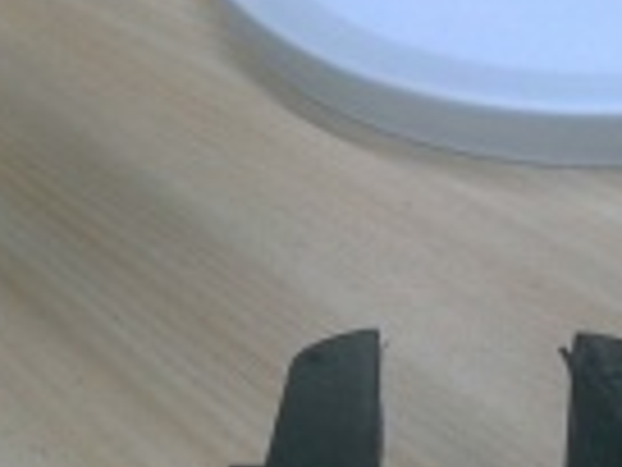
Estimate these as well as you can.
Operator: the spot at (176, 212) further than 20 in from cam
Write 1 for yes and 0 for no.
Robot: 0
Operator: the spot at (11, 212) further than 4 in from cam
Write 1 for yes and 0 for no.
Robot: 1
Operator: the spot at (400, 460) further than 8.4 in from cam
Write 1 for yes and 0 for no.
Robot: 0
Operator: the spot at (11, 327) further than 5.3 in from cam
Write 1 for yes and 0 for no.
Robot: 1
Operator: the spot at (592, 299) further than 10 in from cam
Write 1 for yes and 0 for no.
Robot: 0
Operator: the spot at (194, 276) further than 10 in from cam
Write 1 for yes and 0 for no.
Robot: 0
